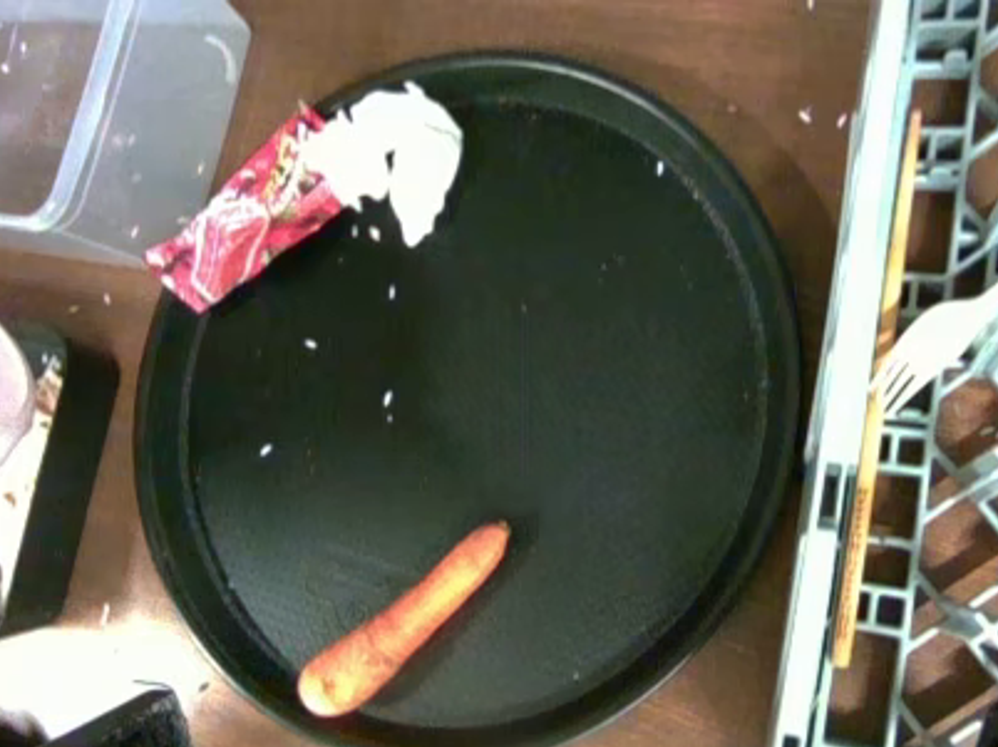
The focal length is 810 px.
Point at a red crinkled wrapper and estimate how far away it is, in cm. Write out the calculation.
Position in the image: (271, 207)
Edge pixels: (177, 293), (307, 171)
Apparent size = √((307 − 177)² + (293 − 171)²) = 178 px
True size ≈ 10.0 cm
Distance from the camera = focal length × true size / apparent size = 810 × 10.0 / 178 = 45.5 cm
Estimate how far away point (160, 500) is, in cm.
44.8
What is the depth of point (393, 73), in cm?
43.5
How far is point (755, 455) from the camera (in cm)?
36.7
